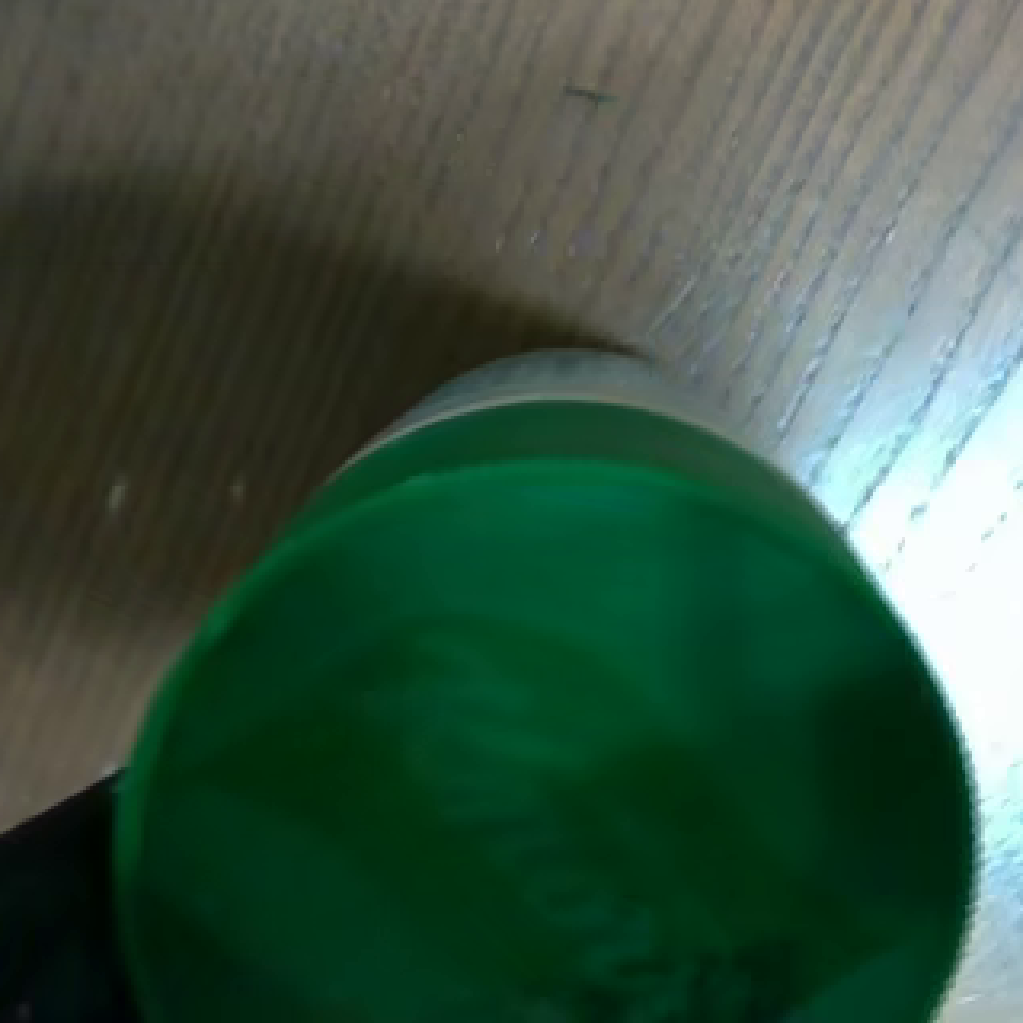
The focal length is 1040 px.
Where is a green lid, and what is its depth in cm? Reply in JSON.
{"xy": [545, 781], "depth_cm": 7.8}
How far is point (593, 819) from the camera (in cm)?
7.9
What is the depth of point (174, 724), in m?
0.076
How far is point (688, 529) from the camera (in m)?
0.076
